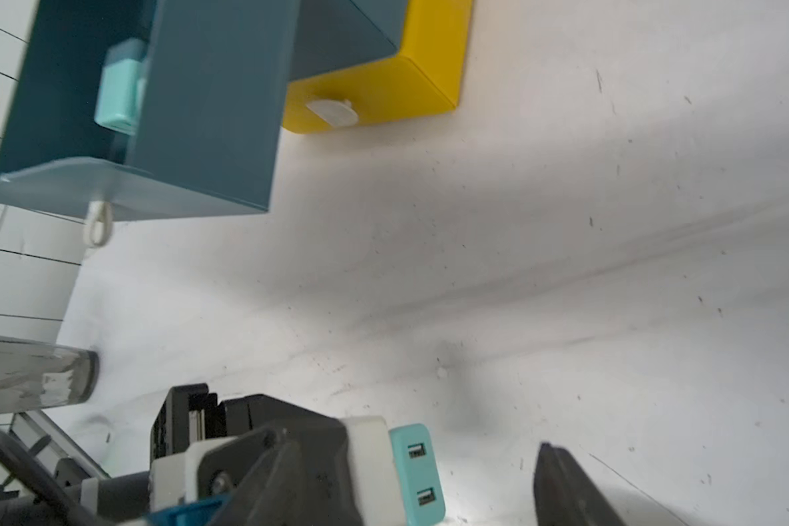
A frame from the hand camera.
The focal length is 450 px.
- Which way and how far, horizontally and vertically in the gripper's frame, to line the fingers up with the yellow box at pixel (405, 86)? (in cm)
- 1.2 centimeters left, 2.5 centimeters up
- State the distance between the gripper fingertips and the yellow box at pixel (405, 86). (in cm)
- 25.8 centimeters
